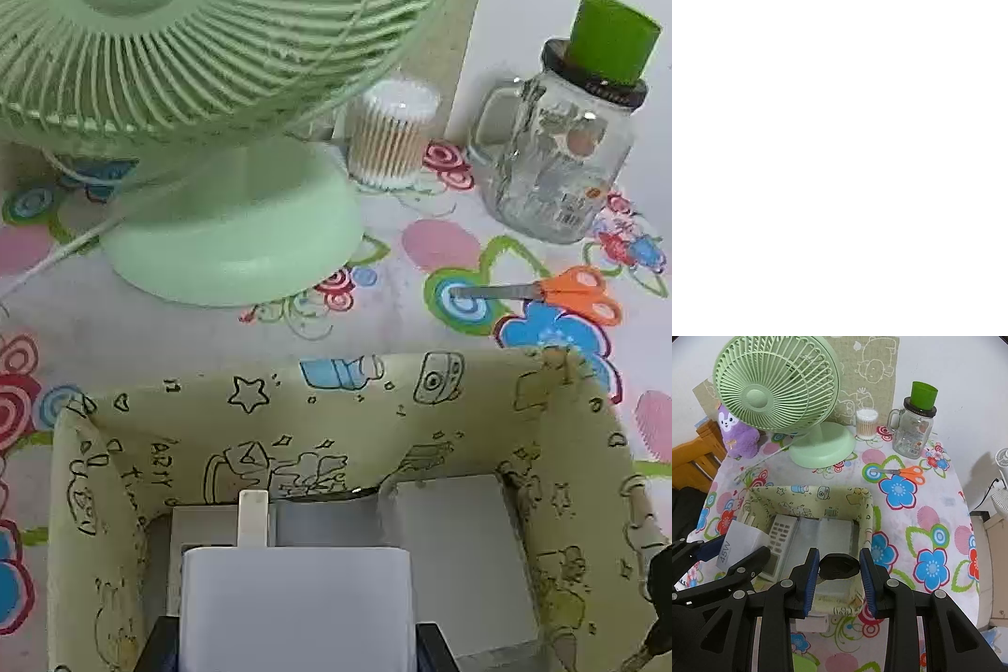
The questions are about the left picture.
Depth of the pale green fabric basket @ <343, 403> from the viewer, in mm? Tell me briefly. The pale green fabric basket @ <343, 403> is at a depth of 196 mm.
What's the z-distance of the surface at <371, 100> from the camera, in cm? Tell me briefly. The camera is separated from the surface at <371, 100> by 37.1 cm.
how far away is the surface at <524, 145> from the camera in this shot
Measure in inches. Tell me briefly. The distance between the lens and the surface at <524, 145> is 14.2 in.
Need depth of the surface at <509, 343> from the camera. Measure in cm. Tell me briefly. In camera coordinates, the surface at <509, 343> has a depth of 33.7 cm.
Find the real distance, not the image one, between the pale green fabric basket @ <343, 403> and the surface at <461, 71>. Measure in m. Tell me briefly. From the pale green fabric basket @ <343, 403> to the surface at <461, 71> it is 0.360 m.
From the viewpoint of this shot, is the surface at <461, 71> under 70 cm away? Yes.
